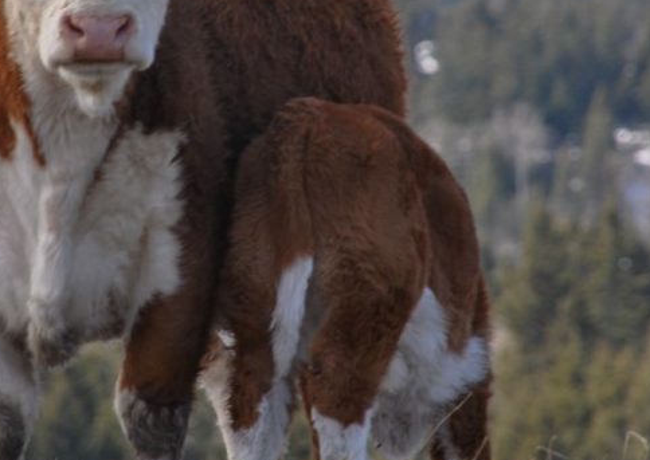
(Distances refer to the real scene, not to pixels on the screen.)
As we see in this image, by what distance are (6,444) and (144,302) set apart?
3.48ft

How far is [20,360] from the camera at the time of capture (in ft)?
63.1

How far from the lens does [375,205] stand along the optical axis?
18.8m

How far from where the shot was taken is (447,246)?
20467 mm

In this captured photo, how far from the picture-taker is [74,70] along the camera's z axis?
1742cm

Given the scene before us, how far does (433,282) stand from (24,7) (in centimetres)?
293

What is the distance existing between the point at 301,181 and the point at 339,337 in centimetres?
86

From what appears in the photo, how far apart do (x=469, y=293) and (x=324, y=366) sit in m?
2.59

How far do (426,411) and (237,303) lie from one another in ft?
6.51

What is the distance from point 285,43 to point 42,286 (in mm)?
3589

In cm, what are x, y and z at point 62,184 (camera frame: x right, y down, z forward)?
(-119, -21, 1827)

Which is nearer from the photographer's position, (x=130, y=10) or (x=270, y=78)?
(x=130, y=10)

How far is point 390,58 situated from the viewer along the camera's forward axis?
23905 millimetres

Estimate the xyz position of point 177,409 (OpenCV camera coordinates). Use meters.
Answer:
(-0.69, 0.84, 18.91)

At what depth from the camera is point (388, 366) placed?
18.8 m

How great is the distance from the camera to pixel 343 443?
18.4 metres

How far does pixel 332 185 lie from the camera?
61.5ft

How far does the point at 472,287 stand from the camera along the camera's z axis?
825 inches

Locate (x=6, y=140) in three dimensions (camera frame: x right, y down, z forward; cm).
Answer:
(-146, -41, 1843)
